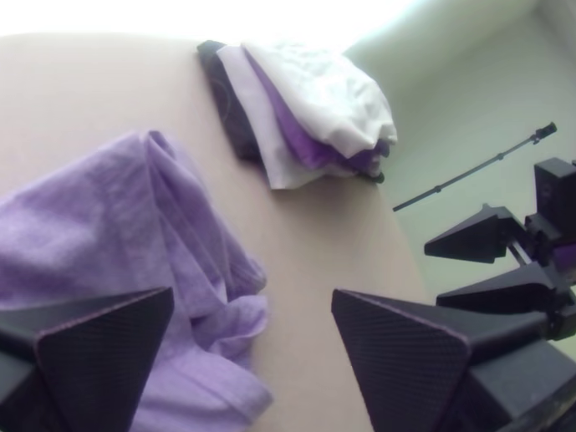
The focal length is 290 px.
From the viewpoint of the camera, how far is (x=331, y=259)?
1.097 feet

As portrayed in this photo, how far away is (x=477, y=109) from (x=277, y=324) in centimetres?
153.0

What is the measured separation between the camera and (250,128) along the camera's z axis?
28.6 centimetres

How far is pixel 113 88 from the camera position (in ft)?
0.679

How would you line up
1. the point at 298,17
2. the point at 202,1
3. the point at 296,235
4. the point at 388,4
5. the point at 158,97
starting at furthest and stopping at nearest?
the point at 388,4, the point at 298,17, the point at 202,1, the point at 296,235, the point at 158,97

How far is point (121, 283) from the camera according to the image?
0.370 feet

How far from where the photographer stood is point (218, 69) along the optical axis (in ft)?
0.952

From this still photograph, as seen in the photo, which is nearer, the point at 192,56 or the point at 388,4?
the point at 192,56

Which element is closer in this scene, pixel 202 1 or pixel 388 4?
pixel 202 1

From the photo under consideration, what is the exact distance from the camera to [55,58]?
0.169 meters

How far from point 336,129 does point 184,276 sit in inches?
7.42

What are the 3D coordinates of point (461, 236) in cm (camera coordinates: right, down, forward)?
(15.7, 1.7, 22.6)

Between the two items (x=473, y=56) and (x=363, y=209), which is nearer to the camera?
(x=363, y=209)

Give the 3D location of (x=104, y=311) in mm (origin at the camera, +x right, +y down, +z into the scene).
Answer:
(-44, 24, 57)

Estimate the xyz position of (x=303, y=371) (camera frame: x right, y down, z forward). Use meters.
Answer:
(0.018, 0.141, 0.237)

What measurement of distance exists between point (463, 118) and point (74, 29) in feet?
5.199

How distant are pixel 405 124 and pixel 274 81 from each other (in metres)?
1.406

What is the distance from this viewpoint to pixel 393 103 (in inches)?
57.27

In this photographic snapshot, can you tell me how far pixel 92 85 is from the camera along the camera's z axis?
19.2cm

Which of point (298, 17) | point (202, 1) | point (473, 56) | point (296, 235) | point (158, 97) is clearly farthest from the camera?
point (473, 56)

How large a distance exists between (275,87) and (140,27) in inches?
7.64

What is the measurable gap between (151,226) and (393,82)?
1.443 m

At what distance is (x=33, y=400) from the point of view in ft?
0.095
